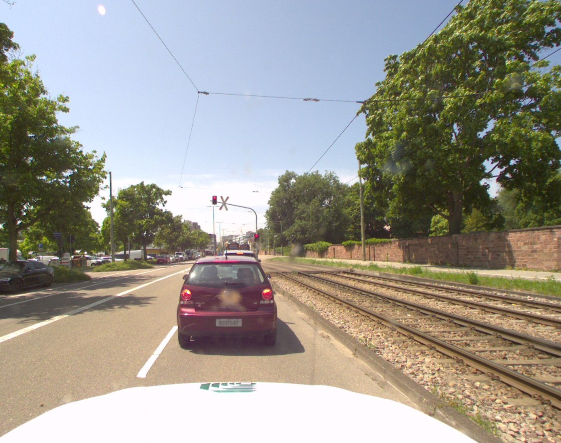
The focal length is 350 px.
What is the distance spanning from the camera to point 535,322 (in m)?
7.94

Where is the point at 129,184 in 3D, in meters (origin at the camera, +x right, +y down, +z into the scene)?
(-18.18, -4.45, 39.39)

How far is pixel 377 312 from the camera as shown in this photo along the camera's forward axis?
9043mm

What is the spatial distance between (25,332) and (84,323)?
43.4 inches

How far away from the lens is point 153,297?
11.3m

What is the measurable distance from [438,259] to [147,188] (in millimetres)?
38211

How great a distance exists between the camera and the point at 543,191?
2486 centimetres

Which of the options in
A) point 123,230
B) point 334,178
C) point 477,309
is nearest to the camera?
point 477,309

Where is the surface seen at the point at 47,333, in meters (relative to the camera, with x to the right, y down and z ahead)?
(-4.44, 2.10, 5.83)

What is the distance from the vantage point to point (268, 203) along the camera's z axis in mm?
76541

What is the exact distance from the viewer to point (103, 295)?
1173 centimetres

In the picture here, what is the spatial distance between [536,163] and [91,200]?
89.7 ft

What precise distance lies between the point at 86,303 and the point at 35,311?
150 centimetres

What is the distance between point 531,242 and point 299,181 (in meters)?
54.6

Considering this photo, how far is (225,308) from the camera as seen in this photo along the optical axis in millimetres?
5135

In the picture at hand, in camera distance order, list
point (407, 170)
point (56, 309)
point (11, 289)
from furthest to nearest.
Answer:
point (407, 170), point (11, 289), point (56, 309)

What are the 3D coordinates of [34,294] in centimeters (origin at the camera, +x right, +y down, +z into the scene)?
(-1049, 304, 1303)

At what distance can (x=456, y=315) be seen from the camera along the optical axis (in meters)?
7.82

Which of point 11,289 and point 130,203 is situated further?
point 130,203

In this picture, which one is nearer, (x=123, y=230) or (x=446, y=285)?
(x=446, y=285)

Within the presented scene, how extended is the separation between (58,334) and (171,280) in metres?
12.4

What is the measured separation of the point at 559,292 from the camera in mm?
10646

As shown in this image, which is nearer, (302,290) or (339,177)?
(302,290)
